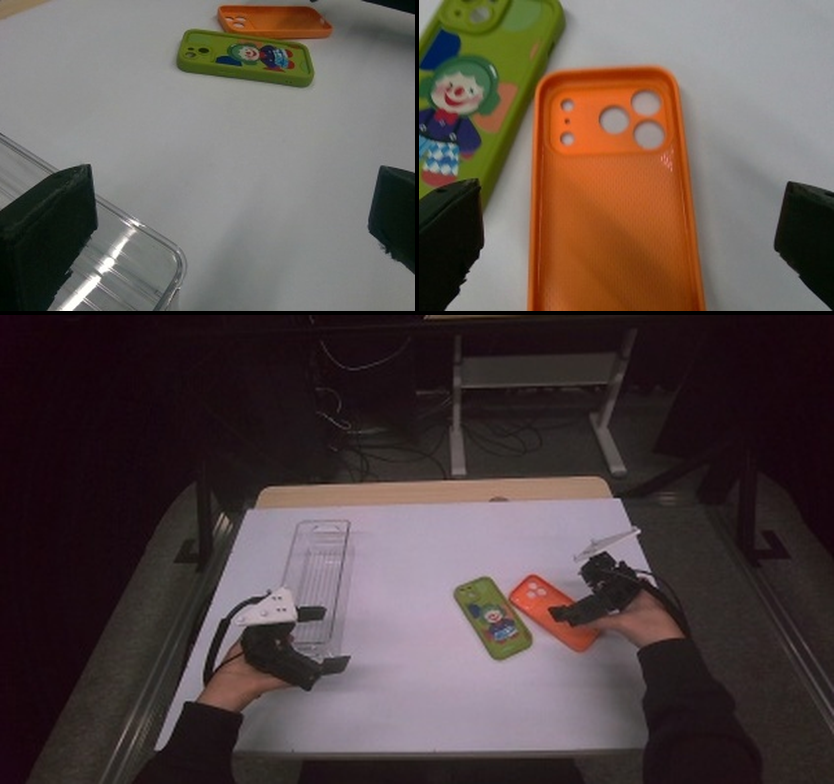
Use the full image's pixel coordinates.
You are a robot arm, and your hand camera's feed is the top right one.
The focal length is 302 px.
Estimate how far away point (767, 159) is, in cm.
15.1
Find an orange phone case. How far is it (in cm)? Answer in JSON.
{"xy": [615, 206], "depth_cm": 14.6}
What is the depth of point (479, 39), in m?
0.174
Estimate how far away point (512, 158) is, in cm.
15.9
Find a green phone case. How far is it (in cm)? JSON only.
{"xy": [444, 104], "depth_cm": 16.1}
